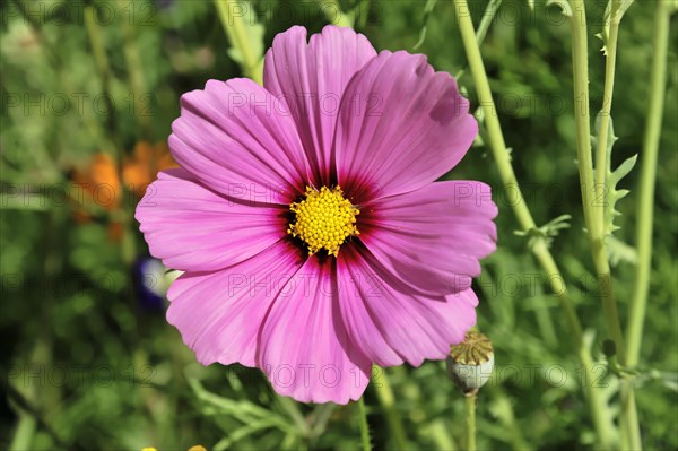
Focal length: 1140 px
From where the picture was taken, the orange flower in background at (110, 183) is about 43.1cm away.
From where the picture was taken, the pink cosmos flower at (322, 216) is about 25.3cm away.
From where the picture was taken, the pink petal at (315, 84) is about 23.2cm away.
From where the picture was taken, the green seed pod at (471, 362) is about 23.2cm away.
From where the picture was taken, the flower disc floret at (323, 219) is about 25.3cm away.
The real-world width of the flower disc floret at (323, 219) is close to 1.5cm.
